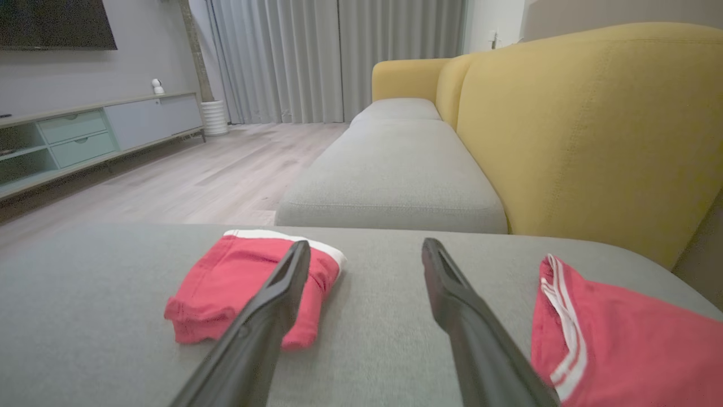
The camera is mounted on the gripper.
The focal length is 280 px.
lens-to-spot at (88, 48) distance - 190 cm
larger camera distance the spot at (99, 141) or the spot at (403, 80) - The spot at (403, 80)
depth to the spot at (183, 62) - 289 cm
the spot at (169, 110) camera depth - 246 cm
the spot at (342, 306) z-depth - 30 cm
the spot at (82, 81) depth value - 196 cm
